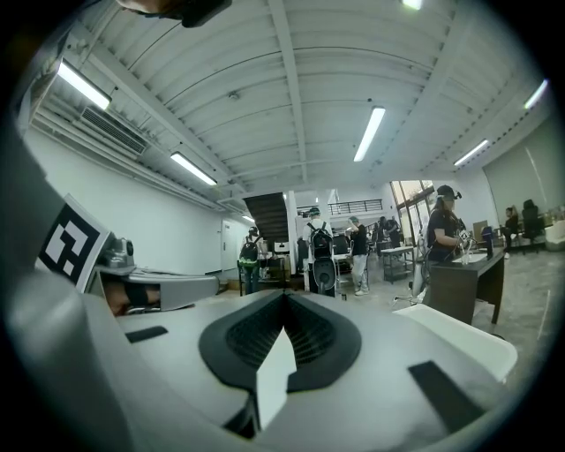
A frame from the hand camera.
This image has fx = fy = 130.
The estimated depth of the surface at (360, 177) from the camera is 3.25 meters.
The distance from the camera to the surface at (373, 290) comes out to 2.29 meters.
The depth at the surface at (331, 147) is 2.32 meters.
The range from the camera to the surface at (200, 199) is 3.42 meters.
